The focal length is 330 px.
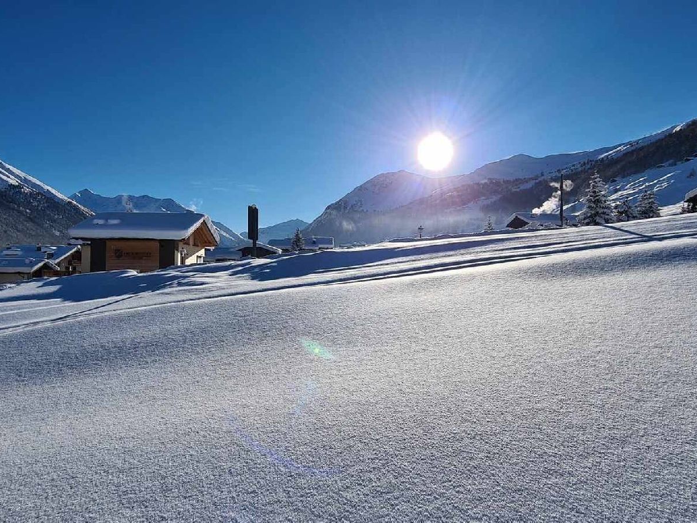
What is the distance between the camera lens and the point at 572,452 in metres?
1.55

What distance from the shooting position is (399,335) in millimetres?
3069

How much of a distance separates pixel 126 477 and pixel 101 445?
1.36 feet

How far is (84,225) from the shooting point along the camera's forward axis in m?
15.7

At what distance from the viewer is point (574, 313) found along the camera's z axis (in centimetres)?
310

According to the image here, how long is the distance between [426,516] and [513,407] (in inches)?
34.7

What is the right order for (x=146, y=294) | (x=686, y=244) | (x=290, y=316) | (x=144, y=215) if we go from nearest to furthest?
(x=290, y=316), (x=686, y=244), (x=146, y=294), (x=144, y=215)

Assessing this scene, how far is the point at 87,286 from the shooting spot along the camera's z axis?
742 centimetres

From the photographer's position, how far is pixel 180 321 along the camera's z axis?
3850 mm

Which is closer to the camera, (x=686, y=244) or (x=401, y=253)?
(x=686, y=244)

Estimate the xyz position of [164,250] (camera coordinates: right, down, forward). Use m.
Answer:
(-9.13, -0.55, 16.00)

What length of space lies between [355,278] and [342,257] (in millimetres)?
2764

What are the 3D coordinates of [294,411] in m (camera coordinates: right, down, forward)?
(-0.33, 0.92, 2.01)

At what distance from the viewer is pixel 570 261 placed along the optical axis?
4694mm

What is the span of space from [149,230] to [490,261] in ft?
52.1

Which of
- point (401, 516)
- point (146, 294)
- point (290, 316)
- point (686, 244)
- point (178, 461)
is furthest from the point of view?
point (146, 294)

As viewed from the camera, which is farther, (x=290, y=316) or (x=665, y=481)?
(x=290, y=316)

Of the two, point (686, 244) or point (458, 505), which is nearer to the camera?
point (458, 505)

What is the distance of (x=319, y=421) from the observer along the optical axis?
74.0 inches

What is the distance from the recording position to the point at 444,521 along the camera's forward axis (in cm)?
127

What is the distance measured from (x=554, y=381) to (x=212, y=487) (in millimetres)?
2029

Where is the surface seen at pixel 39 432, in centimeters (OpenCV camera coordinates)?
(-194, 107, 201)

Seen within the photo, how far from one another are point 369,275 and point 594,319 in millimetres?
3584
